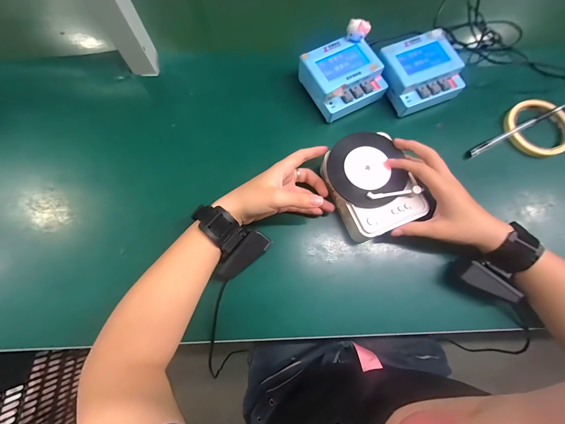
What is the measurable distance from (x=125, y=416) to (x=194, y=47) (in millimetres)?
863

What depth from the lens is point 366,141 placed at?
34.4 cm

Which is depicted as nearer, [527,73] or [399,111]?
[399,111]

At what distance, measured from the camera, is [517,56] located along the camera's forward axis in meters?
0.443

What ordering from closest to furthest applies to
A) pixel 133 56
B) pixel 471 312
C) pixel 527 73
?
pixel 471 312 → pixel 133 56 → pixel 527 73

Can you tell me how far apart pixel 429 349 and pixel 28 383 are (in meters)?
1.048

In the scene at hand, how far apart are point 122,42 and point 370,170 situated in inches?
15.51

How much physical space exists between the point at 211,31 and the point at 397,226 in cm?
75.0

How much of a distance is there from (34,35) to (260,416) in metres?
1.113

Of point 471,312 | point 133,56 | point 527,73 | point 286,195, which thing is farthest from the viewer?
point 527,73

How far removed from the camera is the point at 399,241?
0.370 metres

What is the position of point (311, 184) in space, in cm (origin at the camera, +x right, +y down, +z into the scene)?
(4.0, -3.8, 35.2)

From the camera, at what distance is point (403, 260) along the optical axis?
0.371 metres

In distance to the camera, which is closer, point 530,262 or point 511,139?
point 530,262

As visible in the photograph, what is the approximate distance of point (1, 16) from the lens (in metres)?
0.665

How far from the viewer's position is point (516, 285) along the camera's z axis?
0.307 m

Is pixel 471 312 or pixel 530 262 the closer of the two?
pixel 530 262

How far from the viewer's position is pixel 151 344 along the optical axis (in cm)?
28.4

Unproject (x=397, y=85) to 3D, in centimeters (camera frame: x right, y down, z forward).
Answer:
(17.0, -18.7, 38.1)

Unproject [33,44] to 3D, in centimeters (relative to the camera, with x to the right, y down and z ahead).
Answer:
(-71.3, -47.9, 73.7)

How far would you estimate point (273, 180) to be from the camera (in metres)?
0.309

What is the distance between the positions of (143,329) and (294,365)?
0.823 feet

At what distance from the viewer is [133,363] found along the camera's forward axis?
0.263m
